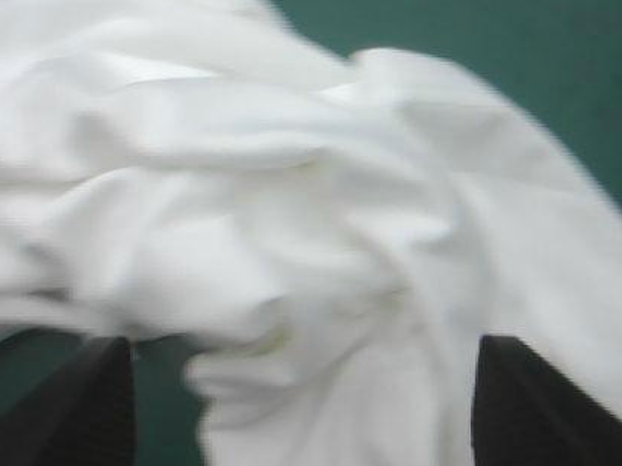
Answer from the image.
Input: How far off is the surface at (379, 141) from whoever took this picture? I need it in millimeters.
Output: About 290 mm from the camera.
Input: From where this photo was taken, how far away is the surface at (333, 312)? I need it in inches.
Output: About 11.3 in.
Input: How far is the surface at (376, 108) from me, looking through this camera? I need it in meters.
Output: Depth: 0.304 m.
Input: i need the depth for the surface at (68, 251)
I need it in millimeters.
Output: The surface at (68, 251) sits about 281 mm away.
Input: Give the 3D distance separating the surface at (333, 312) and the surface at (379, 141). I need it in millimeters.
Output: That's roughly 68 mm.
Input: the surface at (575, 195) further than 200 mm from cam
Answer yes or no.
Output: yes
